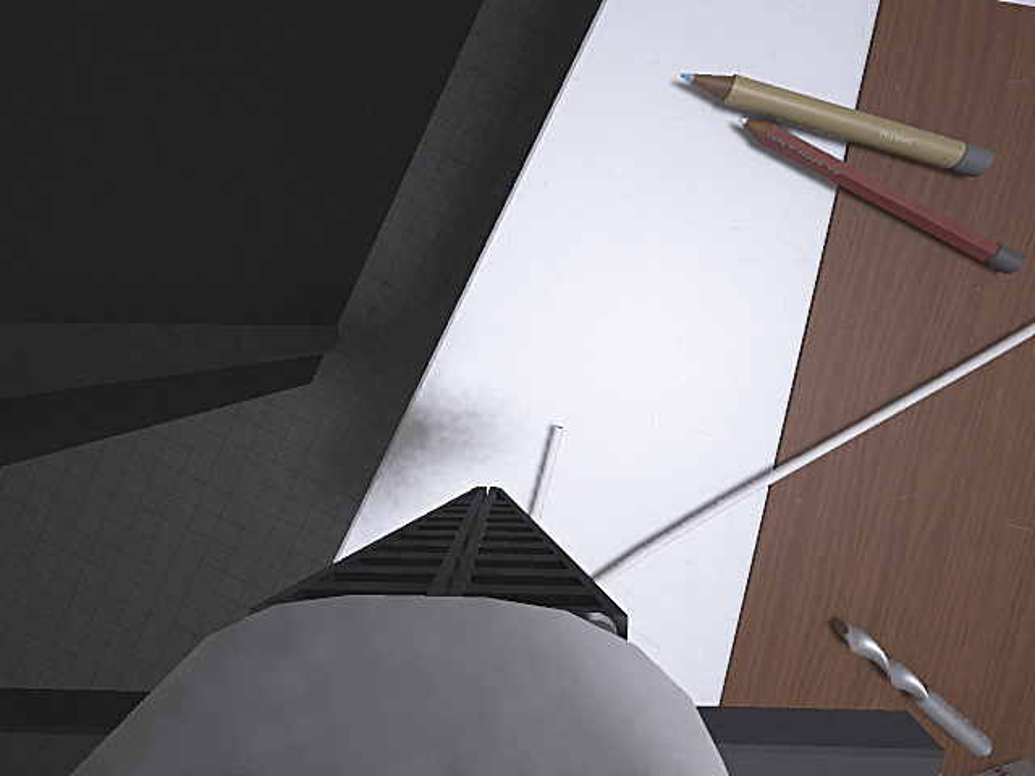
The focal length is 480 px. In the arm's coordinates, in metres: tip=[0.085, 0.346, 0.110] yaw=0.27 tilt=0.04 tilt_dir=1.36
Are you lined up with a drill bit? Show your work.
Drill bit: pixel (916, 691)
Where the gripper would land: (502, 427)
Offset right in the image: about 0.204 m
Offset up in the image: about -0.127 m
Image right, in the arm's axes = (cos(yaw), sin(yaw)) = (cos(0.27), sin(0.27)) = (0.964, 0.267)
Image up, in the arm's axes = (-sin(yaw), cos(yaw)) = (-0.267, 0.964)
Move = offset right * image right + offset up * image up = 0.204 * (0.964, 0.267) + (-0.127) * (-0.267, 0.964) = (0.231, -0.068) m
Goal = tip + move = (0.085, 0.346) + (0.231, -0.068) = (0.316, 0.278) m
Distance to move = sqrt(0.231^2 + (-0.068)^2) = 0.241 m
Lined up (within 0.02 m)? 0.241 >= 0.02, so no
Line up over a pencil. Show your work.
Pencil: pixel (885, 196)
Where the gripper would land: (502, 427)
Offset right in the image: about 0.165 m
Offset up in the image: about 0.106 m
Image right, in the arm's axes = (cos(yaw), sin(yaw)) = (cos(0.27), sin(0.27)) = (0.964, 0.267)
Image up, in the arm's axes = (-sin(yaw), cos(yaw)) = (-0.267, 0.964)
Move = offset right * image right + offset up * image up = 0.165 * (0.964, 0.267) + 0.106 * (-0.267, 0.964) = (0.131, 0.146) m
Goal = tip + move = (0.085, 0.346) + (0.131, 0.146) = (0.216, 0.492) m
Distance to move = sqrt(0.131^2 + 0.146^2) = 0.196 m
Lined up before the move (within 0.02 m)? 0.196 >= 0.02, so no
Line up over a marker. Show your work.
Marker: pixel (846, 123)
Where the gripper would land: (502, 427)
Offset right in the image: about 0.145 m
Offset up in the image: about 0.134 m
Image right, in the arm's axes = (cos(yaw), sin(yaw)) = (cos(0.27), sin(0.27)) = (0.964, 0.267)
Image up, in the arm's axes = (-sin(yaw), cos(yaw)) = (-0.267, 0.964)
Move = offset right * image right + offset up * image up = 0.145 * (0.964, 0.267) + 0.134 * (-0.267, 0.964) = (0.104, 0.168) m
Goal = tip + move = (0.085, 0.346) + (0.104, 0.168) = (0.189, 0.514) m
Distance to move = sqrt(0.104^2 + 0.168^2) = 0.198 m
Lined up before the move (within 0.02 m)? 0.198 >= 0.02, so no
